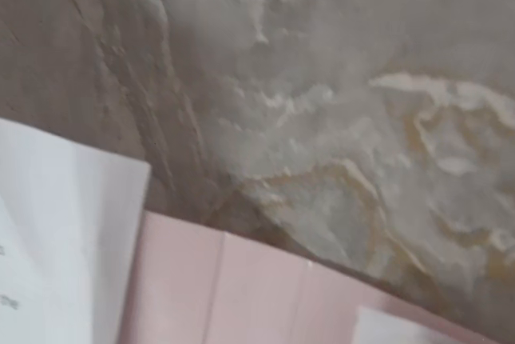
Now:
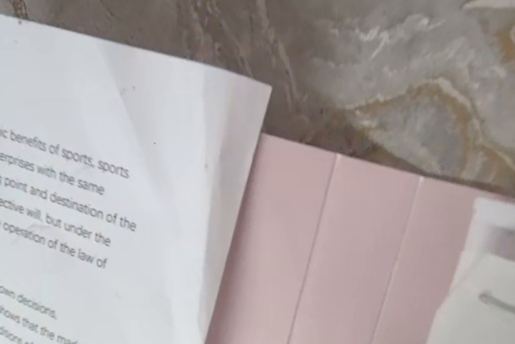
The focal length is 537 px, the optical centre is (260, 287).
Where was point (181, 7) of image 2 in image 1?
[86, 41]
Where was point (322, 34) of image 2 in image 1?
[228, 92]
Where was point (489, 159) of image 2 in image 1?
[396, 255]
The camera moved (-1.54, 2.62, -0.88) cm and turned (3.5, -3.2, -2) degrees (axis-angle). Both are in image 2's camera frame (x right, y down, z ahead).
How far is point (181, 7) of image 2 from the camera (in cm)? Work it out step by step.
Match in image 1: (86, 41)
Lens distortion: small, but non-square pixels can throw off triangulation
Depth by eye ≈ 18.1 cm
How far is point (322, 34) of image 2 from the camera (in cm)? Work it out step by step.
Match in image 1: (228, 92)
Lens distortion: small, but non-square pixels can throw off triangulation
Depth by eye ≈ 14.0 cm
